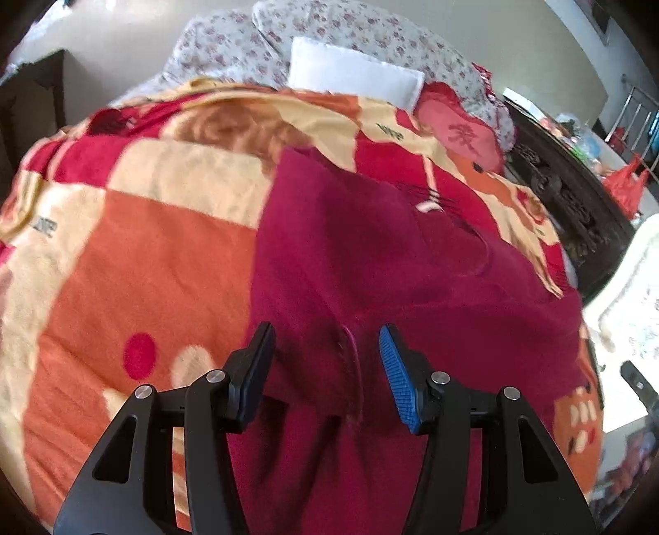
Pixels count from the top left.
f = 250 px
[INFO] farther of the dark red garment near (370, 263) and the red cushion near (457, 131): The red cushion.
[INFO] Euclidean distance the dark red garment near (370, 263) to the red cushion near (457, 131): 760 mm.
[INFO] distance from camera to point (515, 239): 364 mm.
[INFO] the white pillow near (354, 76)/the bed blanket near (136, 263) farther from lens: The white pillow.
